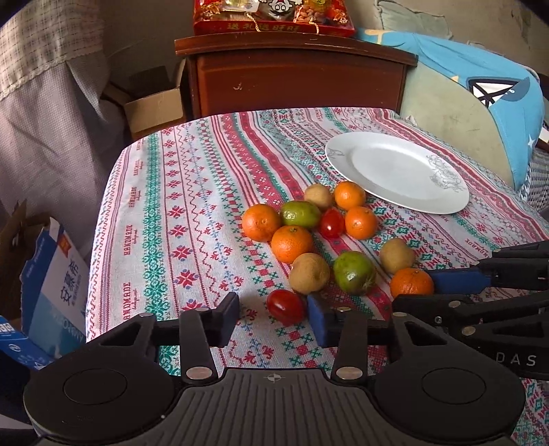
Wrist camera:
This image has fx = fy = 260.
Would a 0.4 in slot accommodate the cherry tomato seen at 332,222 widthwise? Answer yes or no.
No.
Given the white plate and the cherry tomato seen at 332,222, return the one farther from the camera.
white plate
